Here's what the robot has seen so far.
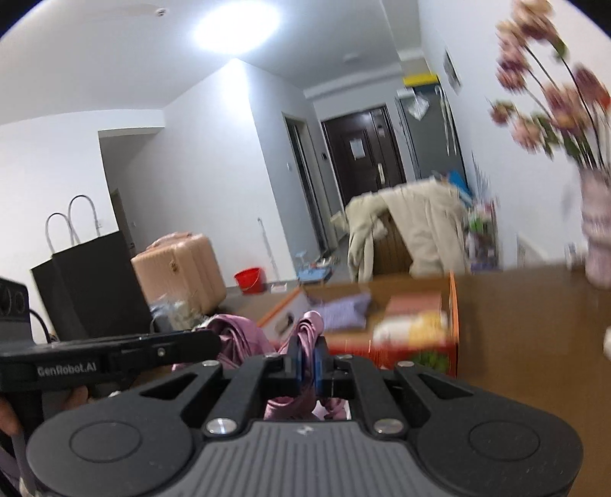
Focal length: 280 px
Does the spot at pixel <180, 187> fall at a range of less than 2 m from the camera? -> no
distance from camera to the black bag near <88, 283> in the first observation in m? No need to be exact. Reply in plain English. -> Approximately 0.5 m.
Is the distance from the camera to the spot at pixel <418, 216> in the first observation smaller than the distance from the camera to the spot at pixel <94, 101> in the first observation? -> yes
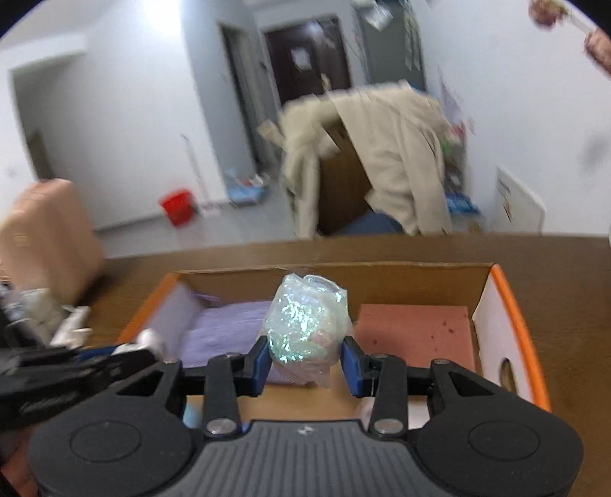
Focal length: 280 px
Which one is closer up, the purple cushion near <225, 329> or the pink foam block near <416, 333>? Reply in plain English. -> That's the pink foam block.
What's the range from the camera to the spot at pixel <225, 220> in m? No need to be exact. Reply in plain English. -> Roughly 2.4 m from the viewpoint.
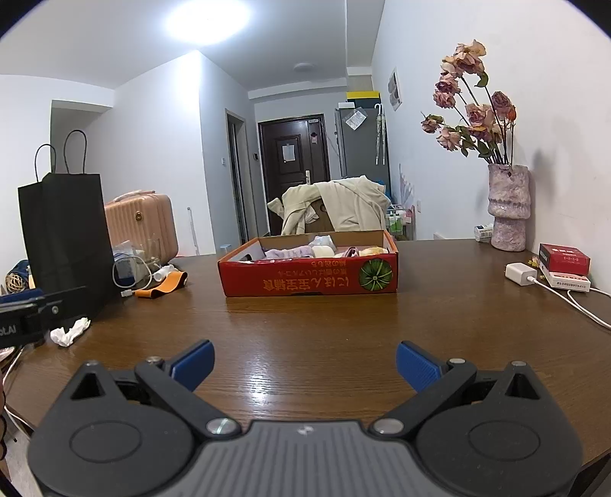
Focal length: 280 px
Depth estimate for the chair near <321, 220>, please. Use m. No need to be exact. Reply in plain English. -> Around 1.4 m.
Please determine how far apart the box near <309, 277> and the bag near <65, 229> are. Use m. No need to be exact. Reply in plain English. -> About 0.5 m apart.
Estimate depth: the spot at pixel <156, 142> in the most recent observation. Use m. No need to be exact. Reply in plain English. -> Estimated at 2.6 m.
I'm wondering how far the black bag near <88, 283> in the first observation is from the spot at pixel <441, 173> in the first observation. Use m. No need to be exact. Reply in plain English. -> My estimate is 3.0 m.
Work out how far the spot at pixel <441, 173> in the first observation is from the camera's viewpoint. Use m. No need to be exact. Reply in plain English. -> Maybe 2.6 m.
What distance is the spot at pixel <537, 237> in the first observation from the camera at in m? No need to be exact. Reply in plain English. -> Looks like 0.9 m.
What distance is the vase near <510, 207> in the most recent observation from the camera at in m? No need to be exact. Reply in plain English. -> Maybe 0.6 m.
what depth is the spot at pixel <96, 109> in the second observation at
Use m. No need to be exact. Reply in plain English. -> Looks like 2.1 m.
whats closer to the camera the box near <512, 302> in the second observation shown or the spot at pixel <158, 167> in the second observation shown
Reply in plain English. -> The box near <512, 302> in the second observation shown is the nearer one.
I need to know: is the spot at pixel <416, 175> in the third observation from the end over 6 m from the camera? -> no
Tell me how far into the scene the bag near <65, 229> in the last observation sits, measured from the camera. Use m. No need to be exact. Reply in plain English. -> It's about 0.4 m away.
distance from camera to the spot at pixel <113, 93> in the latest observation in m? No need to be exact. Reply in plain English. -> It's 2.5 m away.
